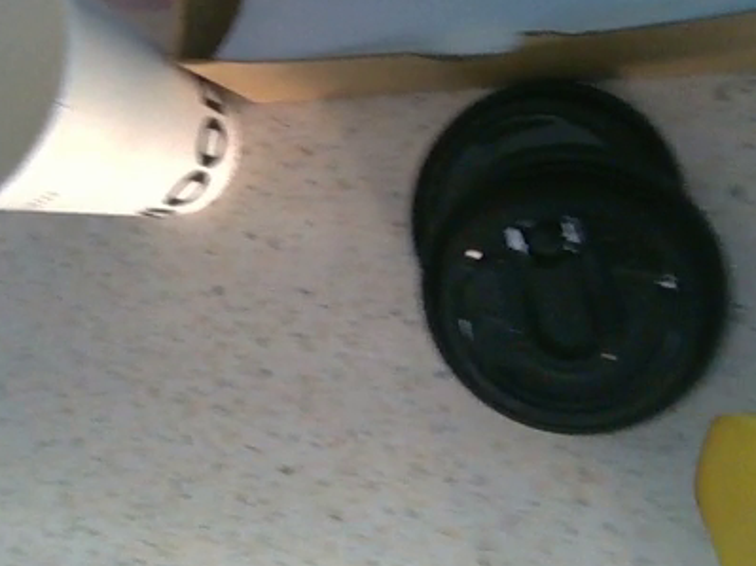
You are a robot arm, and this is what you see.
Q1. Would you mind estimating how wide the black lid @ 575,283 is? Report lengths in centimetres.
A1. Something like 8.1 centimetres.

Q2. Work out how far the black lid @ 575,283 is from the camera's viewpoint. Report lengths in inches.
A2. Somewhere near 8.2 inches.

